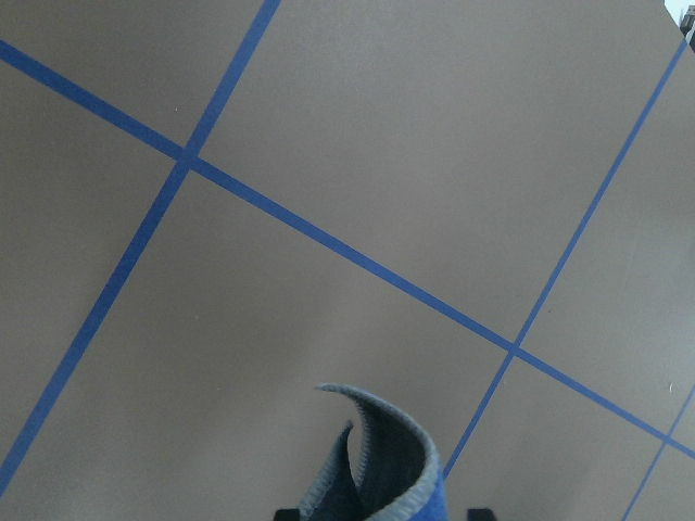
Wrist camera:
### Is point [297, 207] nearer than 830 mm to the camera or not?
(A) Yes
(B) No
(A)

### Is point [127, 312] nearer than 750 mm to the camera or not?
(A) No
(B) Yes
(B)

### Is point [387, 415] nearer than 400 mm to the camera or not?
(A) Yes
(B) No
(A)

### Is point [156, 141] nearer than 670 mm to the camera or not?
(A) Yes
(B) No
(A)

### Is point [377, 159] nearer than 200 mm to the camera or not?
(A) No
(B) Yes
(A)

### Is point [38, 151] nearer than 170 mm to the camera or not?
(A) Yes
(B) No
(B)

